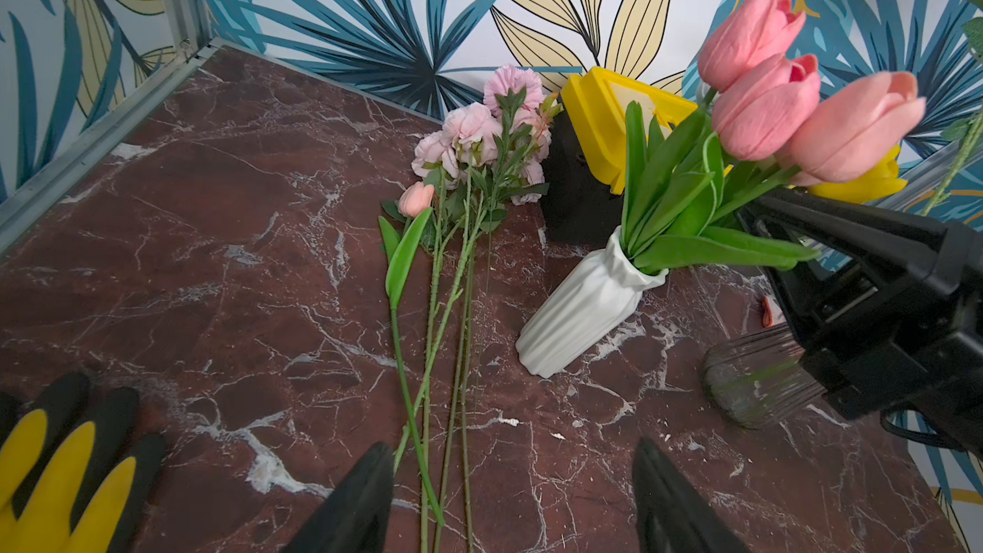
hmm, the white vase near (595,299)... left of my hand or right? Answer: right
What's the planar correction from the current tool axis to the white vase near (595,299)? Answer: 6.9 centimeters to the right, 8.9 centimeters down
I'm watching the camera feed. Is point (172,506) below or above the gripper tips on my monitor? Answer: below
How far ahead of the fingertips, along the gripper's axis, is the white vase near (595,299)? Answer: 19.2 centimeters
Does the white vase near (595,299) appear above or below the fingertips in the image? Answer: above
